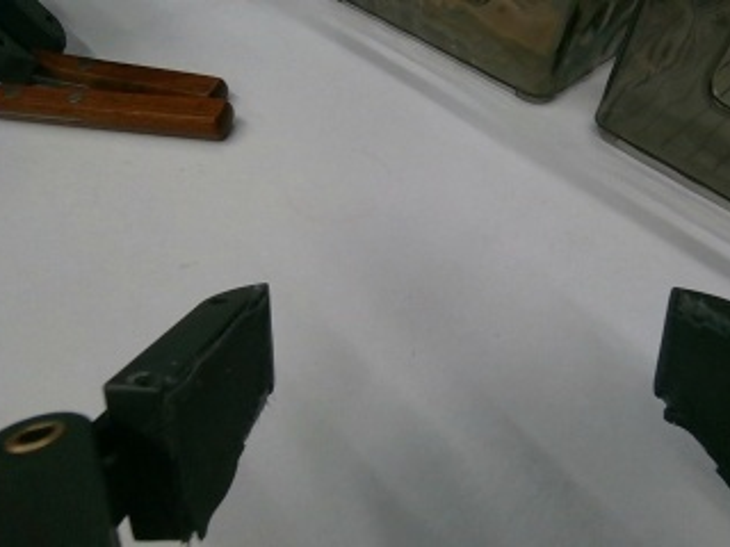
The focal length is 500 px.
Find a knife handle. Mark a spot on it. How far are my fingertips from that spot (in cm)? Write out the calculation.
Where the fingertips would meet: at (454, 302), depth: about 11.2 cm
Knife handle: at (160, 115), depth: about 19.1 cm
Forward = object depth - fingertip depth = 19.1 - 11.2 = 7.9 cm
Right of the fingertips: about -10.7 cm
Down from the fingertips: about -6.8 cm
Total distance = sqrt(forward^2 + right^2 + down^2) = sqrt(7.9^2 + (-10.7)^2 + (-6.8)^2) = 14.9 cm
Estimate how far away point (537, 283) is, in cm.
15.4
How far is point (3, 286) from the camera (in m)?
0.152
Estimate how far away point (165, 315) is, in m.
0.146
